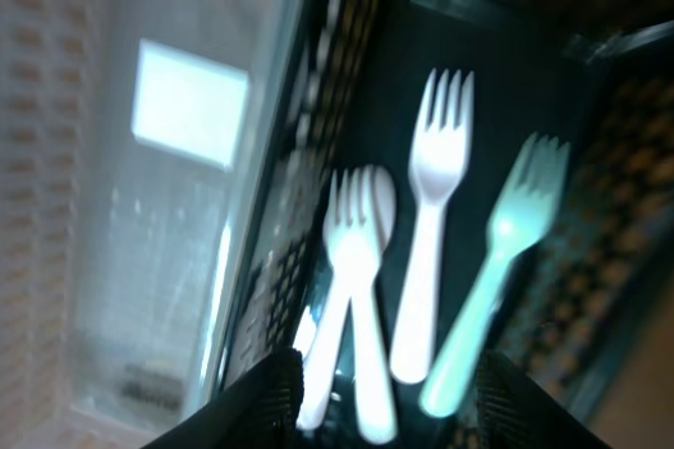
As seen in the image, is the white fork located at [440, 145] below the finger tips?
no

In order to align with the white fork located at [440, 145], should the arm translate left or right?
right

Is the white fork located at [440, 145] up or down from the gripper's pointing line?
up

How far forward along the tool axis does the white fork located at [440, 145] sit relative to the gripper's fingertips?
around 11.4 centimeters

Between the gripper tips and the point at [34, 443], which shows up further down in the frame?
the point at [34, 443]

